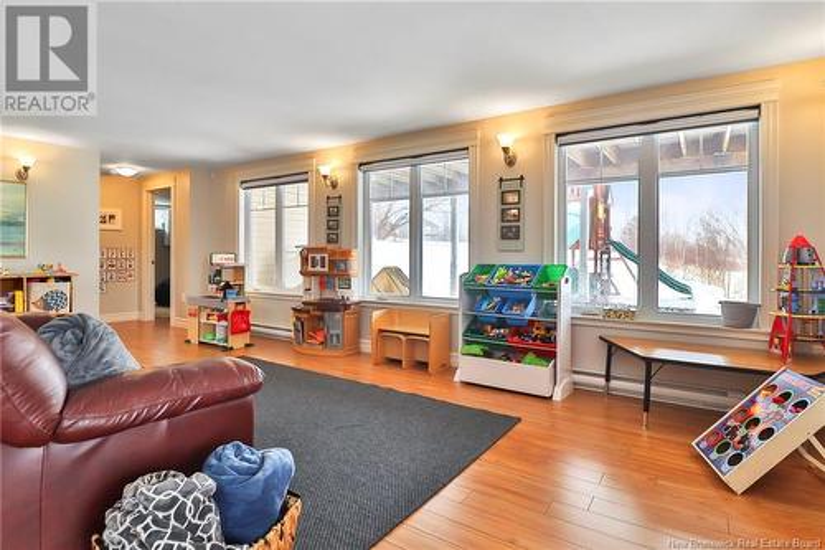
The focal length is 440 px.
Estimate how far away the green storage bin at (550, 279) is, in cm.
379.5
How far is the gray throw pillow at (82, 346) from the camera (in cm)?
158.3
